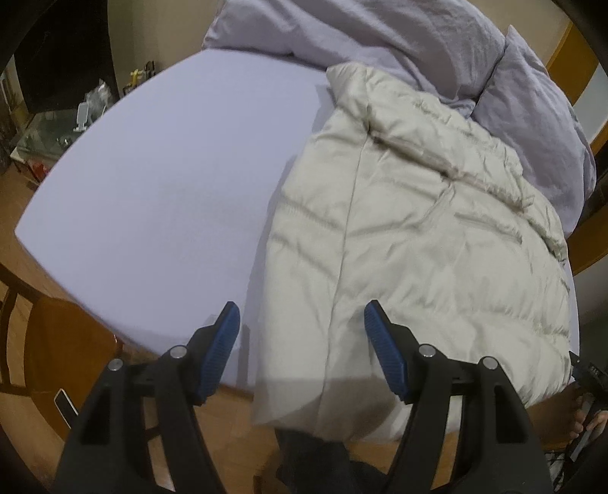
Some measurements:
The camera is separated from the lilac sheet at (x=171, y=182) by eighteen centimetres.
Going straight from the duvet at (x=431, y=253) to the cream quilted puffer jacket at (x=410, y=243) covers two centimetres.
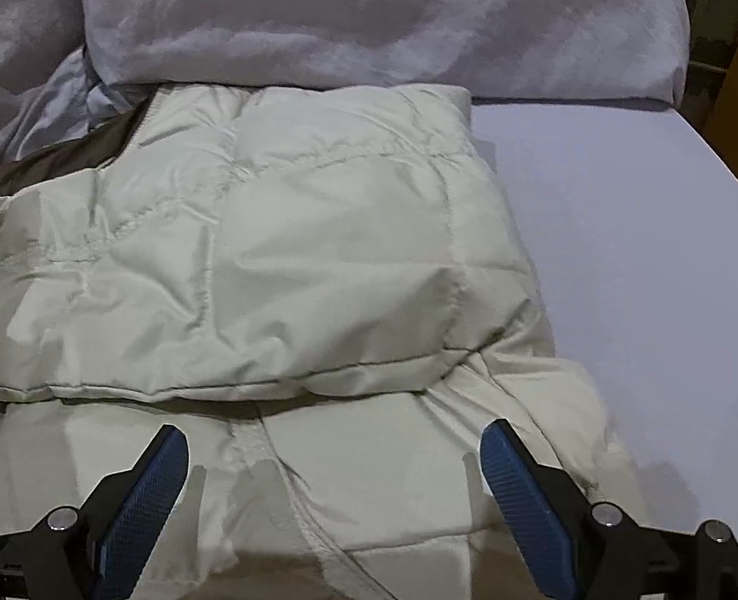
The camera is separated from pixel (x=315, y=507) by twelve centimetres.
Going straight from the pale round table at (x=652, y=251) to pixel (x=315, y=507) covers twenty-four centimetres.
